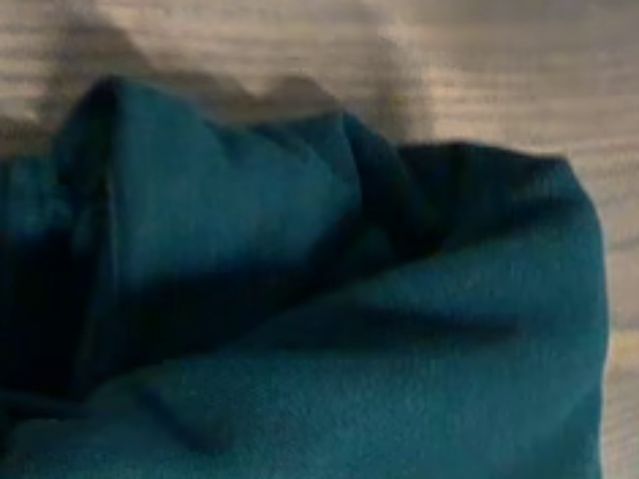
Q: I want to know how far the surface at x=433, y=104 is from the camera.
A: 30.2 cm.
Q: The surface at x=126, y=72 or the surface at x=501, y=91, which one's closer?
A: The surface at x=126, y=72.
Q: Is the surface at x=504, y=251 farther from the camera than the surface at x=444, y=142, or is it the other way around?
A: The surface at x=444, y=142.
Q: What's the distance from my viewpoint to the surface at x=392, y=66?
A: 29.2 cm.
